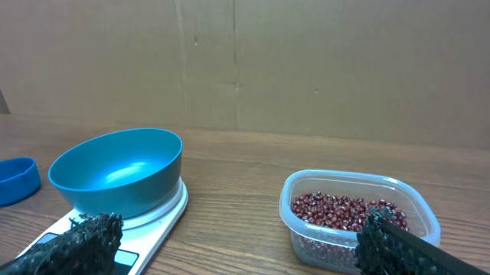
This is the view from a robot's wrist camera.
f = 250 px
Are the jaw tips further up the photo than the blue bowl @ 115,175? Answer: No.
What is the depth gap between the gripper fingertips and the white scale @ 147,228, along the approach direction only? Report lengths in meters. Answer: 0.168
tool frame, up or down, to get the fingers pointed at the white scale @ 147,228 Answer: down
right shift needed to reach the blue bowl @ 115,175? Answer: No.
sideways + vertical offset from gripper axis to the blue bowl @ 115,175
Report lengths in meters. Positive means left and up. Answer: 0.207, -0.150
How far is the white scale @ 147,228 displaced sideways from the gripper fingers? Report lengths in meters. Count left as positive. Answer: 0.125
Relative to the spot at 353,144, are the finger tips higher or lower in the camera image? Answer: Lower.
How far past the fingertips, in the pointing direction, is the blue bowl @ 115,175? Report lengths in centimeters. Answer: 26.1
